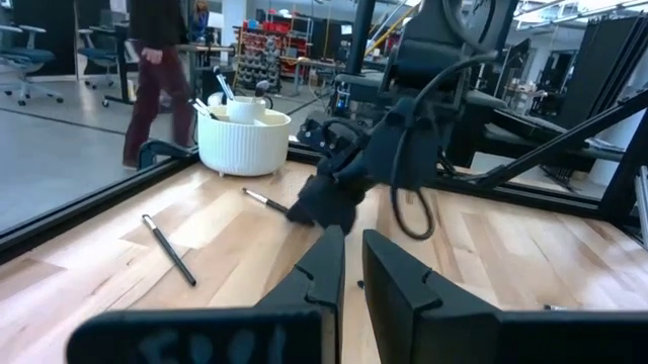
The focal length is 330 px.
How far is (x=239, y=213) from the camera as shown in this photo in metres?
0.421

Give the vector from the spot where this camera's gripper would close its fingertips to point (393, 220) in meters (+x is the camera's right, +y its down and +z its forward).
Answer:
(0.083, 0.032, 0.354)

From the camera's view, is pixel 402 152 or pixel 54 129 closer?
pixel 402 152

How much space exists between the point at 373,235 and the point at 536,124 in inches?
37.35

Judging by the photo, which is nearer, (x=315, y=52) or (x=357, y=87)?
(x=357, y=87)

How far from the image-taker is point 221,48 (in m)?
4.525

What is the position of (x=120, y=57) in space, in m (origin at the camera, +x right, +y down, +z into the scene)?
(-2.394, -1.487, 3.773)

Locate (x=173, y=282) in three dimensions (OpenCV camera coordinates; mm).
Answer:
(-137, 87, 292)

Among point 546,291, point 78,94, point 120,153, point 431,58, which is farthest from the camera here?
point 78,94

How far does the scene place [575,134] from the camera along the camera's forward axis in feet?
1.744

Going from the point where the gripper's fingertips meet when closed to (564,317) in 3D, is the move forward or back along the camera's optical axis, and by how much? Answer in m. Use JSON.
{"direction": "back", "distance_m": 0.073}

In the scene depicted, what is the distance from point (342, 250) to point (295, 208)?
1.066ft

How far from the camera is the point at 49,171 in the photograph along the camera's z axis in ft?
7.372

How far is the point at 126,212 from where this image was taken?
1.263ft

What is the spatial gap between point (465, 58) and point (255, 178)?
34.9cm

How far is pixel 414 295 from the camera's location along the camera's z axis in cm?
6.4

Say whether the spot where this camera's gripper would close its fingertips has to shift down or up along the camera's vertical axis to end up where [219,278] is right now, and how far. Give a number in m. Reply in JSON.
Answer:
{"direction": "down", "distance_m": 0.069}

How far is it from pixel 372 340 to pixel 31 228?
33.1 cm

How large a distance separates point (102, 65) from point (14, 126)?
169.8cm

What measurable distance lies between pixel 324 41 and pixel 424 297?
192.44 inches

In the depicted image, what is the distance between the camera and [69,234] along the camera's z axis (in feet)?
1.089

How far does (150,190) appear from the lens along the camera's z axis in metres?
0.444

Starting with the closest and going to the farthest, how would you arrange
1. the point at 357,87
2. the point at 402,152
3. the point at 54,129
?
the point at 402,152 < the point at 357,87 < the point at 54,129

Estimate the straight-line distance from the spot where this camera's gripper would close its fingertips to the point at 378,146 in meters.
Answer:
0.179

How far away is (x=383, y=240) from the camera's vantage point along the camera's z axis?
9.5cm

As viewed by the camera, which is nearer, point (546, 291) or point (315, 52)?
point (546, 291)

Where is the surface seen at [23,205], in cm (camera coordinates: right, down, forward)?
(-171.5, 11.8, 183.5)
